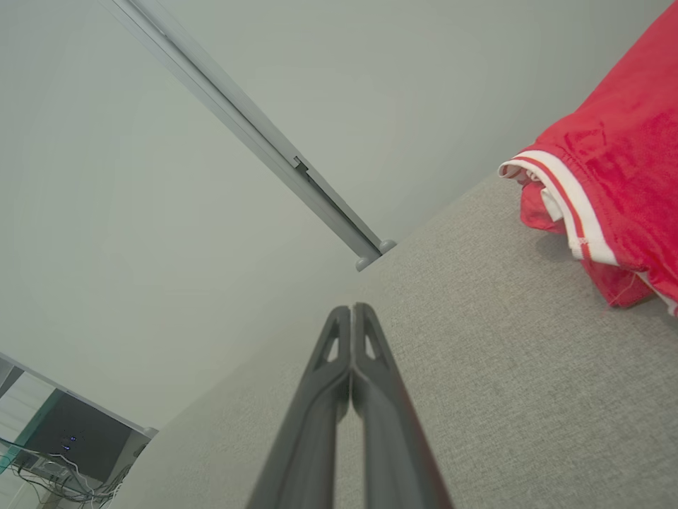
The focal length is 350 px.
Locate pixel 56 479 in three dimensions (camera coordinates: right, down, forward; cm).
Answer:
(-145.9, 115.3, 164.8)

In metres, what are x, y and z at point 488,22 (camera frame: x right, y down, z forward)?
(0.254, -0.397, 0.612)

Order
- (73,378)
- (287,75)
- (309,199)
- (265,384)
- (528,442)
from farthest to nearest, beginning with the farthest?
(73,378)
(309,199)
(287,75)
(265,384)
(528,442)

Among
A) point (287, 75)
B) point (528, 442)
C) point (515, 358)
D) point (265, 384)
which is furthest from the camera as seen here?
point (287, 75)

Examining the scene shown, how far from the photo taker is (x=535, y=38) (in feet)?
2.03

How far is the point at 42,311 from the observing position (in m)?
0.94

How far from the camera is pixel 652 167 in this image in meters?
0.18

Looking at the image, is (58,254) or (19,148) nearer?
(19,148)

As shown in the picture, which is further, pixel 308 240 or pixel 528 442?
pixel 308 240

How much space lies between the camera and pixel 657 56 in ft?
0.71

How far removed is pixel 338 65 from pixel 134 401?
116.1 cm

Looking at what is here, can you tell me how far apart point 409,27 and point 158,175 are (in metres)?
0.57

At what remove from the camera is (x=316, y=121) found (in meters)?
0.70

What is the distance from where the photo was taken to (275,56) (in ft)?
2.12

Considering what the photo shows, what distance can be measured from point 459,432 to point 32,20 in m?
0.91

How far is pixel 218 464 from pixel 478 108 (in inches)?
28.31

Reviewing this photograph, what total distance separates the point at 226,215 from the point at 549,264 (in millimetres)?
693

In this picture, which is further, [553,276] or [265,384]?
[265,384]

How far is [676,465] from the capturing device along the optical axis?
131mm

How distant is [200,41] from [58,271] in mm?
675

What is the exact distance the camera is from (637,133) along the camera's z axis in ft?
0.64

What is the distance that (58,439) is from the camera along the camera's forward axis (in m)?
1.71

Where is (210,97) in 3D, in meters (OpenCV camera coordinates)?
(-0.249, -0.299, 0.687)
